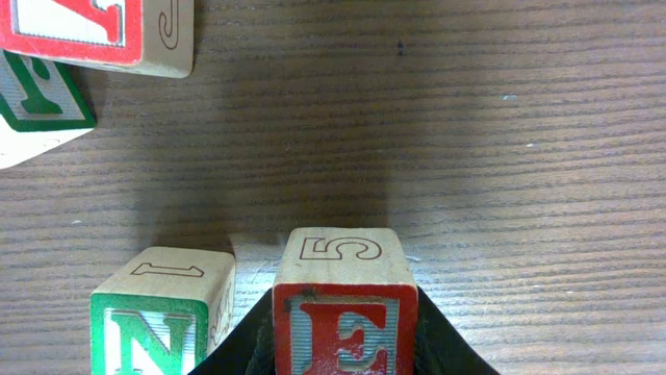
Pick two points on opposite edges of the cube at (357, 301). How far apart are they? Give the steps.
Real span ≈ 2.9 cm
Edge pixels: (273, 301), (417, 301)
Apparent span = 417 - 273 = 144 px
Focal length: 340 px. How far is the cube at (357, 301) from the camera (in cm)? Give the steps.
Distance = focal length * real span / apparent span = 340 * 2.9 / 144 = 6.8 cm
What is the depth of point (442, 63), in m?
0.104
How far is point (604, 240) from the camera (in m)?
0.120
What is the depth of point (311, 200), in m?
0.112
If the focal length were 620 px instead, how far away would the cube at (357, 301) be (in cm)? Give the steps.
Distance = focal length * real span / apparent span = 620 * 2.9 / 144 = 12.5 cm
